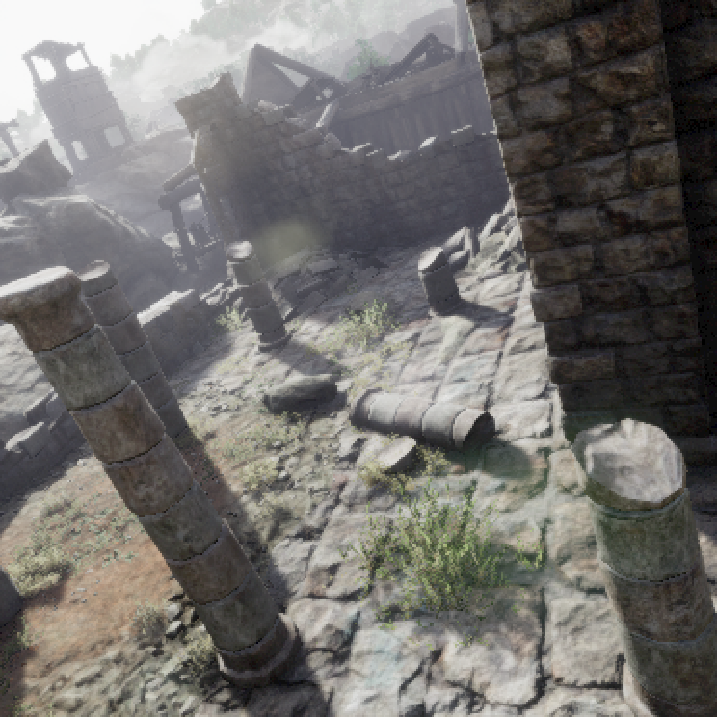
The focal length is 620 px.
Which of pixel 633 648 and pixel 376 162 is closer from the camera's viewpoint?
pixel 633 648

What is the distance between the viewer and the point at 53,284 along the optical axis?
4.03 m

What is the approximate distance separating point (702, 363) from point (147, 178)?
3668 cm

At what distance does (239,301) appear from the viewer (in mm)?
15765

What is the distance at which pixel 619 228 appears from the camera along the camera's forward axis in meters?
5.20

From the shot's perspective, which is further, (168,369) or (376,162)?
(376,162)

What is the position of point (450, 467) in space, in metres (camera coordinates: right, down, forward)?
(1.08, 1.25, 7.50)

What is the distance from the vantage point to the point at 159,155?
37702mm

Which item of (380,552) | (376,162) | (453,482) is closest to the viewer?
(380,552)

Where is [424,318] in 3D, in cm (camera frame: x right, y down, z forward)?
(123, -79, 1156)

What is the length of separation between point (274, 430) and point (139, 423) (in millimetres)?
5146

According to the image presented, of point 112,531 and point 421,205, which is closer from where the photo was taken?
point 112,531

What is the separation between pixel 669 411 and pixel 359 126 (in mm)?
18020

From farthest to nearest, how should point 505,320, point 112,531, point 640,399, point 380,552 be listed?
point 505,320
point 112,531
point 380,552
point 640,399

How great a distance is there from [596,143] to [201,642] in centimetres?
577

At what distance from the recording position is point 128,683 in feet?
19.7

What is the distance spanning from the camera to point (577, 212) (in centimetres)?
524

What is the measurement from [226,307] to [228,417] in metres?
5.67

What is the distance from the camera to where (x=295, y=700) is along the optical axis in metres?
5.45

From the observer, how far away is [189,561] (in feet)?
16.7

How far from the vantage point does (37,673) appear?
6367 mm

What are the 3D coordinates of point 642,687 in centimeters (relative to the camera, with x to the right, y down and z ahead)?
(186, 212, 430)

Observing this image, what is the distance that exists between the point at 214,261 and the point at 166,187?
3.61 m
